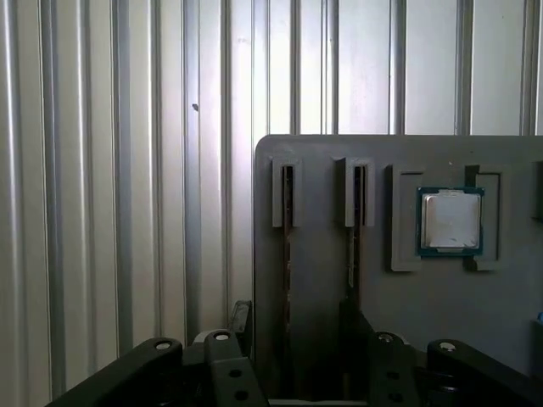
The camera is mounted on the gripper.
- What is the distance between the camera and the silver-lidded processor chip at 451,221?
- Estimated at 0.178m.
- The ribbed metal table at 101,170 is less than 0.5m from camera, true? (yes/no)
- yes
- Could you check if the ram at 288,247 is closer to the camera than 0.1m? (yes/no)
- no
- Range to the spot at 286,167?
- 0.163m from the camera.
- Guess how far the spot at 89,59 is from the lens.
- The camera is 0.191m from the spot at 89,59.
